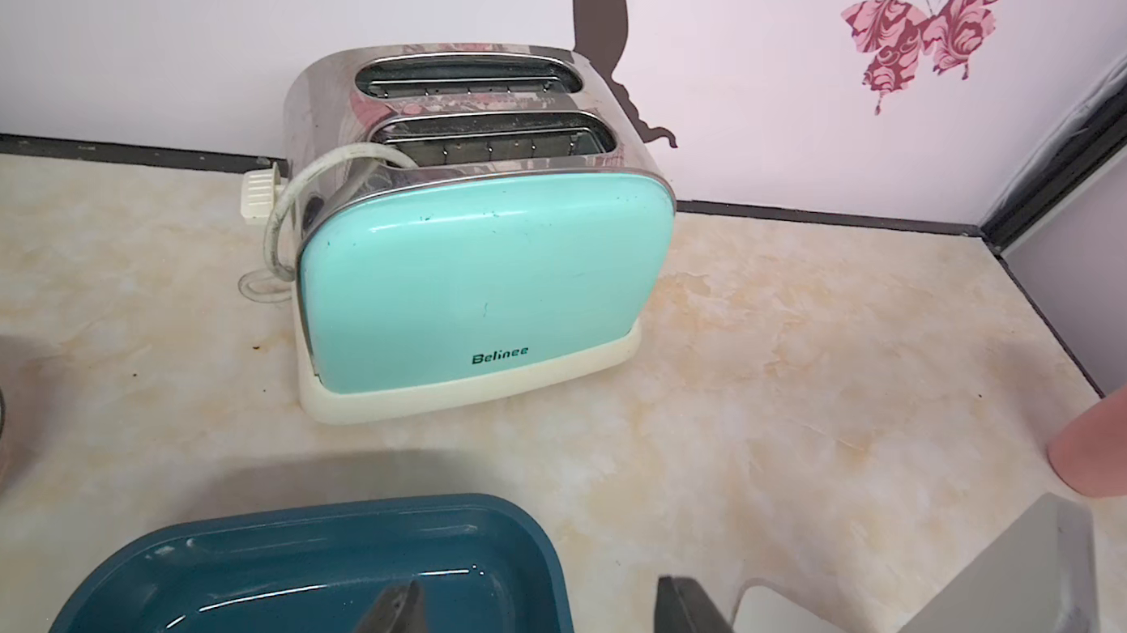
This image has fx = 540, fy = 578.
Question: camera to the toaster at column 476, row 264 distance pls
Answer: 32 centimeters

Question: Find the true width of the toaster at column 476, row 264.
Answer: 23 centimeters

